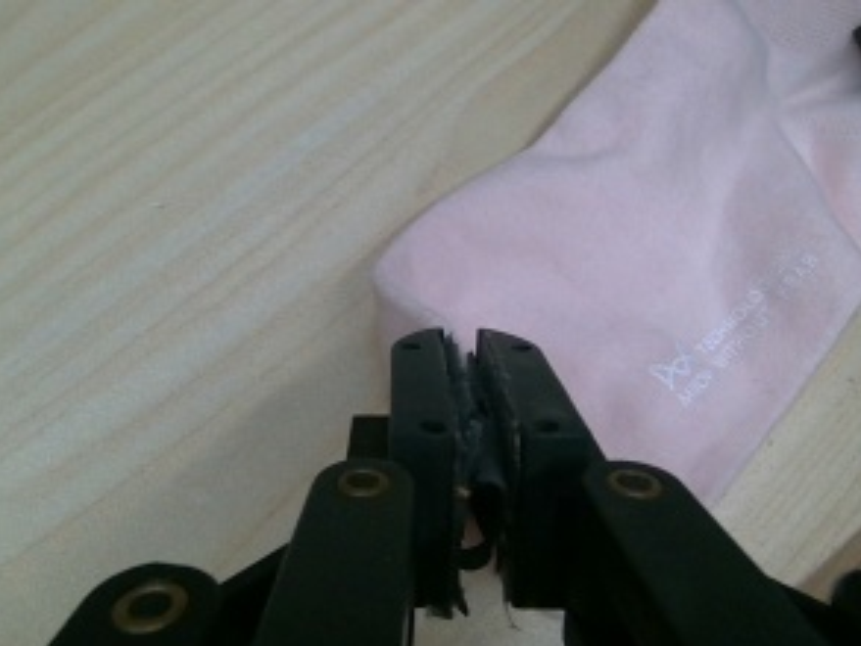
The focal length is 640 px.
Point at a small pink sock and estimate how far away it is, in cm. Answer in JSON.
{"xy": [677, 242], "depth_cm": 12.7}
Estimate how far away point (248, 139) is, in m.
0.14
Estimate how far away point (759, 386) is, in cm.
12.9
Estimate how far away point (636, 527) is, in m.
0.06
